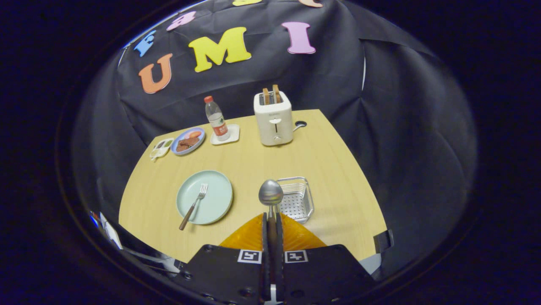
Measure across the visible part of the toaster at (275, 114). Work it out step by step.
Actual size: about 11.5 cm
Edge pixels: (256, 119), (291, 111)
Size in the image = sqrt((291 - 256)^2 + (119 - 111)^2) = 36 px
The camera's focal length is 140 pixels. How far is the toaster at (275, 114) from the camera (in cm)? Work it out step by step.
Distance = focal length * actual size / size in the image = 140 * 11.5 / 36 = 44.7 cm
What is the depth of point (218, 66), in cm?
55.9
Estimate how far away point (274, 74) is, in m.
0.639
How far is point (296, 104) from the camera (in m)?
0.793
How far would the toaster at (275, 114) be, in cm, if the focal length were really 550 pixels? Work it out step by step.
Distance = focal length * actual size / size in the image = 550 * 11.5 / 36 = 175.7 cm
